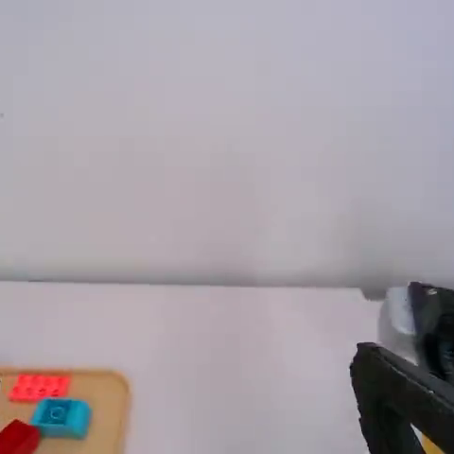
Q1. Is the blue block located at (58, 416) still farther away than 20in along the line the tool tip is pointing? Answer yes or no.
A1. no

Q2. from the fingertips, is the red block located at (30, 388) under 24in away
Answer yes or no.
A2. yes

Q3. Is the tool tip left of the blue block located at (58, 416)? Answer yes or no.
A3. no

